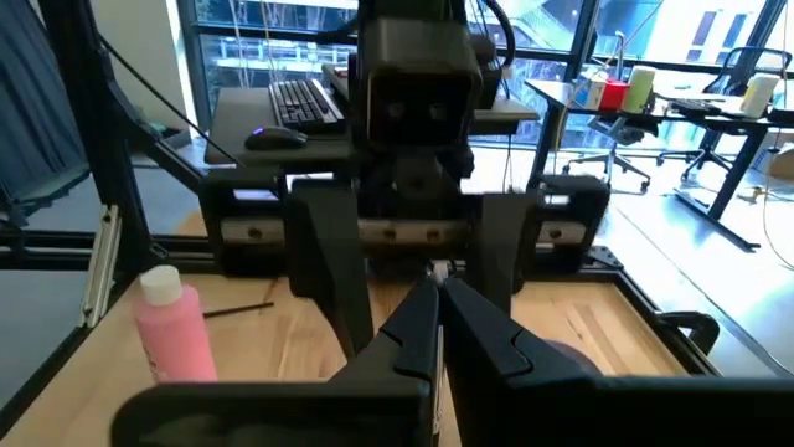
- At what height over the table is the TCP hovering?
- Approximately 31.0 cm
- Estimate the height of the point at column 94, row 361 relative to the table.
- Approximately 0.0 cm
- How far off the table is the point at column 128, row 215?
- Approximately 9.1 cm
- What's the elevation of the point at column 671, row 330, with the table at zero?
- Approximately 1.7 cm
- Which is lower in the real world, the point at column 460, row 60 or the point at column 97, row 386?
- The point at column 97, row 386
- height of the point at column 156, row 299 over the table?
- Approximately 14.7 cm
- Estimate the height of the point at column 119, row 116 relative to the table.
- Approximately 22.4 cm
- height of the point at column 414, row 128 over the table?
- Approximately 32.5 cm
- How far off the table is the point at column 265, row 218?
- Approximately 28.7 cm
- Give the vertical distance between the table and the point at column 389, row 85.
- Approximately 34.5 cm
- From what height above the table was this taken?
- Approximately 38.0 cm
